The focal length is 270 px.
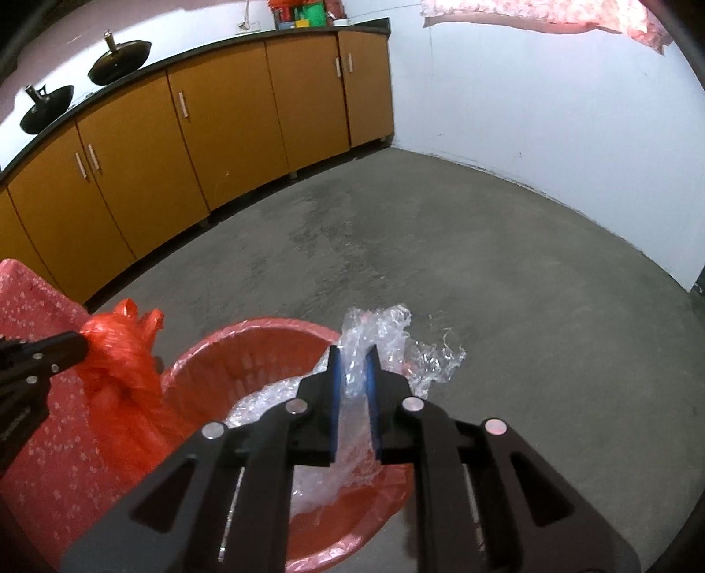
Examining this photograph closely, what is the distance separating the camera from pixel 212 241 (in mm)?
955

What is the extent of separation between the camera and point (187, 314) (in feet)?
2.303

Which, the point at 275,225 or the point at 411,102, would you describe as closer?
the point at 275,225

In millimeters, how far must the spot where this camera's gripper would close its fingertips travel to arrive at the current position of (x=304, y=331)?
164

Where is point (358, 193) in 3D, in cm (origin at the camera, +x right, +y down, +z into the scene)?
(3.3, -39.1, 107.8)

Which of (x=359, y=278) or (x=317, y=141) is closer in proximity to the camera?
(x=359, y=278)

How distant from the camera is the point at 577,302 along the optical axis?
571 millimetres

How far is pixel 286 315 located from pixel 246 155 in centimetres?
74.8

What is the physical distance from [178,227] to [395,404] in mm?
1143

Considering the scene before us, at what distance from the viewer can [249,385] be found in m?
0.330

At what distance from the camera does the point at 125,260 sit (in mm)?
803

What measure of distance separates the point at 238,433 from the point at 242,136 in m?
1.146

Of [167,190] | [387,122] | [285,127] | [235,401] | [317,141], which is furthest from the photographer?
[387,122]

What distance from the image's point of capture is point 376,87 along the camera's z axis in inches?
46.52

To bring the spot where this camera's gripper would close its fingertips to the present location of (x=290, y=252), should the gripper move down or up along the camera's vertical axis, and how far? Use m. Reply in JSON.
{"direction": "up", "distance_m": 0.149}

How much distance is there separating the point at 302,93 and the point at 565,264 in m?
1.240

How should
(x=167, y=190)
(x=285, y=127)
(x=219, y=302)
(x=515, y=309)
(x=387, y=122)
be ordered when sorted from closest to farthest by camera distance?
(x=515, y=309)
(x=219, y=302)
(x=167, y=190)
(x=285, y=127)
(x=387, y=122)

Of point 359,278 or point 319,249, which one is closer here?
point 359,278

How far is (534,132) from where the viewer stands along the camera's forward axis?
85.8 centimetres

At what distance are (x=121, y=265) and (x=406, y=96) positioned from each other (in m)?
1.641

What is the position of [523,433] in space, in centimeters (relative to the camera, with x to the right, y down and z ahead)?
(33.3, 28.2, 38.7)

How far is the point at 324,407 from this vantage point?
79 millimetres

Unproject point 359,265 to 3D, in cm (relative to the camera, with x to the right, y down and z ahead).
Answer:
(2.5, -6.5, 76.5)

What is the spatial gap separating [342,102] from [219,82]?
2.066 ft

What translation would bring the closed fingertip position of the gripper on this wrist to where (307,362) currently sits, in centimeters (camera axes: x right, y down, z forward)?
(-5.2, 5.0, 17.8)

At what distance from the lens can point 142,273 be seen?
88.0 cm

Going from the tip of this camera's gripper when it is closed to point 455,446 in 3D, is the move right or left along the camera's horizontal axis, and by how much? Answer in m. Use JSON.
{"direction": "right", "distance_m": 0.026}
